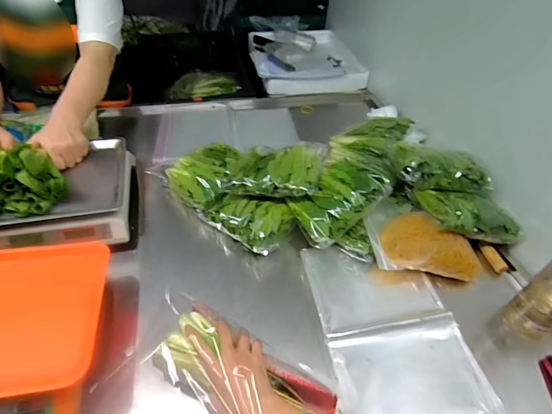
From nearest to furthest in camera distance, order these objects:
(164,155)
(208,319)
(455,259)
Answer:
(208,319)
(455,259)
(164,155)

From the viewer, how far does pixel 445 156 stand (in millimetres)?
770

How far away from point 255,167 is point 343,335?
0.37 meters

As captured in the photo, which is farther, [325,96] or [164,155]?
[325,96]

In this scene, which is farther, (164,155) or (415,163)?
(164,155)

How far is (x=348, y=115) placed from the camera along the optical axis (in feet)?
4.19

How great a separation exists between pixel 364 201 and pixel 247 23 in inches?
47.74

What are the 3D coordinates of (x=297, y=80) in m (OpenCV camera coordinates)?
(0.075, -0.444, 1.234)

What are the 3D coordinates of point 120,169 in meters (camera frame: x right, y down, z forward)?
(-0.332, -0.080, 0.748)

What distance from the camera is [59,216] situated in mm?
670

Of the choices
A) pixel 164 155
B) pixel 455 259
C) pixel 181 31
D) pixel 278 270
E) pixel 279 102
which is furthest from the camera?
pixel 181 31

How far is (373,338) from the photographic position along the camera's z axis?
630 mm

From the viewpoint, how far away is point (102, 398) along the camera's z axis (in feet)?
1.73

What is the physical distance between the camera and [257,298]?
70.0 cm

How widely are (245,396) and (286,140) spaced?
776mm

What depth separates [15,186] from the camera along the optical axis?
63.1cm

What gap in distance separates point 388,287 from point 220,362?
41.4 centimetres

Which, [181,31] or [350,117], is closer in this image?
[350,117]

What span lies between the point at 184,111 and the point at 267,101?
1.014 feet

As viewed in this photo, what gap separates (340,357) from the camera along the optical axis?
1.976 feet

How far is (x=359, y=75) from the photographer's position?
1261 mm

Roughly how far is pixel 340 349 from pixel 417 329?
0.16 m

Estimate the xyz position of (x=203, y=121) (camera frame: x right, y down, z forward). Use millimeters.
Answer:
(-213, -250, 1031)
